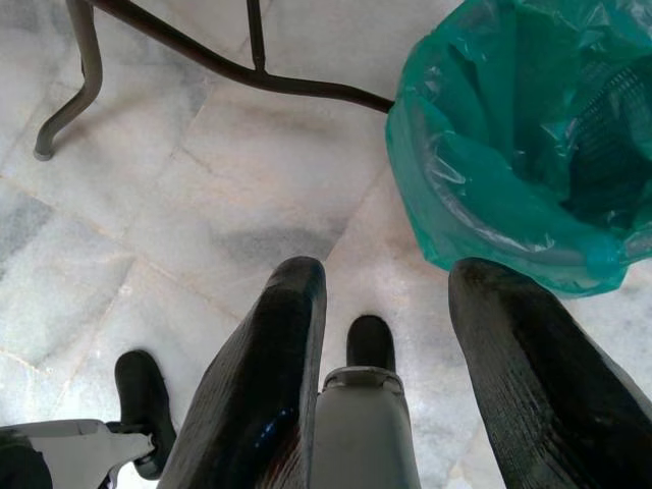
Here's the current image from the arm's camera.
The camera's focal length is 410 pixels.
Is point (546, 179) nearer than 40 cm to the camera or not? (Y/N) N
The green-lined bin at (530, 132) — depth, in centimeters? The camera is 52.9 cm from the green-lined bin at (530, 132).
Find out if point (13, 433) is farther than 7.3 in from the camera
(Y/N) Y
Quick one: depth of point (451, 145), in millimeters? It's about 380 mm away.
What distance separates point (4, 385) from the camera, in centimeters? The depth is 67.7 cm.
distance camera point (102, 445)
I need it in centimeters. Somewhere near 46.3 cm.
